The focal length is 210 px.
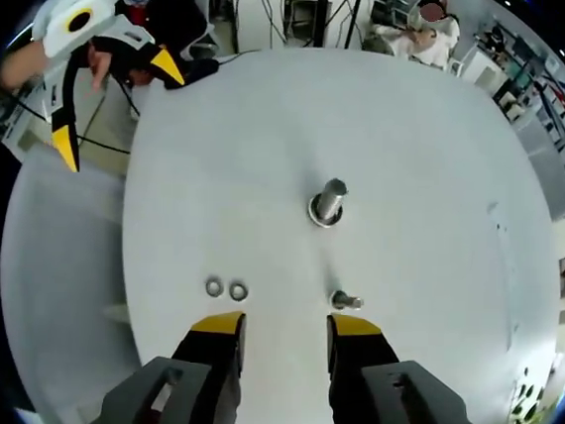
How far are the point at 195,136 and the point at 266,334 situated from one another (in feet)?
0.862

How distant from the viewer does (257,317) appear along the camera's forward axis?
0.186 meters

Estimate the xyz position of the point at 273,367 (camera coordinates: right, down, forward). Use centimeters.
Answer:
(-0.8, 15.3, 16.7)

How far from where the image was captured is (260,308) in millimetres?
189

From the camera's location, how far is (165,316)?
0.181m

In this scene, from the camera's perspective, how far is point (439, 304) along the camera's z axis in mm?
188

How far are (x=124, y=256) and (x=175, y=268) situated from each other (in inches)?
3.19

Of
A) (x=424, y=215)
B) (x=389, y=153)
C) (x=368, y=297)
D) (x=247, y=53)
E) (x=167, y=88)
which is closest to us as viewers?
(x=368, y=297)

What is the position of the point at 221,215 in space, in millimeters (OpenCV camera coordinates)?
(-66, 3, 223)

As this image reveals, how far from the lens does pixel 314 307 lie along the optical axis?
191 millimetres

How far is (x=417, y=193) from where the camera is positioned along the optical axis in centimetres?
23.9

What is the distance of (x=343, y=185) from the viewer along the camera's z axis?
16.3 cm

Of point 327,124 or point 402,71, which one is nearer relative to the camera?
point 327,124

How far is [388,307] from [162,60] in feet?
1.147

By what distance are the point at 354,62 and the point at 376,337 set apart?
0.480m

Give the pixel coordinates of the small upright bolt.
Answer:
(346, 299)

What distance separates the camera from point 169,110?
0.940ft

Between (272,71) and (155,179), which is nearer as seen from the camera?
(155,179)
